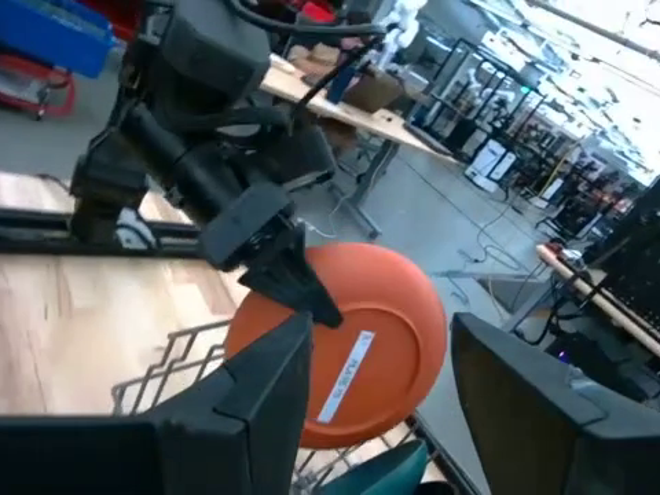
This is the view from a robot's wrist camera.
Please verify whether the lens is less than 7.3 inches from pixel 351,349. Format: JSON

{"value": false}

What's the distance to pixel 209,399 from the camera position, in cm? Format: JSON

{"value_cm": 6}

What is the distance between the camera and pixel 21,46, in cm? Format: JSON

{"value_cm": 199}

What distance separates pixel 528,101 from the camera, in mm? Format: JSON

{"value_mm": 5101}

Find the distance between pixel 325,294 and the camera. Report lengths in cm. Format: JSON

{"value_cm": 32}

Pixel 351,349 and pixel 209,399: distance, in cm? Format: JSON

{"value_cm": 29}

